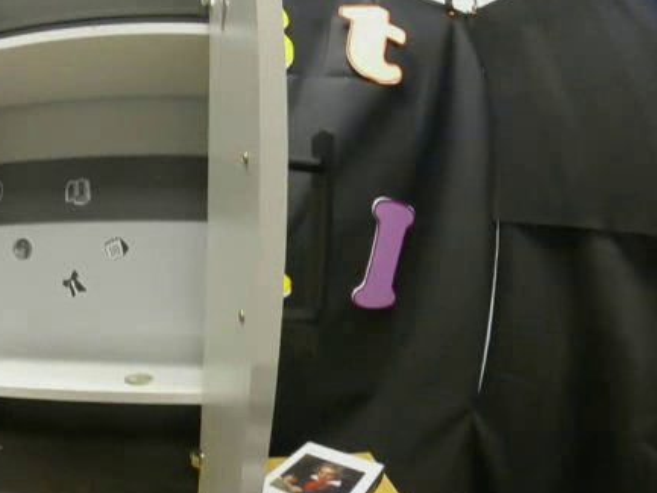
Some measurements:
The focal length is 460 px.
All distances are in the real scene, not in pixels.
How far would I have to move to get from point [451, 384] to point [460, 188] in a straight line? 59.6 cm.
What is the direct line distance between point [539, 313] and point [75, 226]? 108.8 cm.
Which is at less depth: point [75, 226] or point [390, 157]? Point [75, 226].
How far is point [290, 431] from where the picture was taken? 105.8 cm.
the depth at point [451, 384]? 119.8 cm.
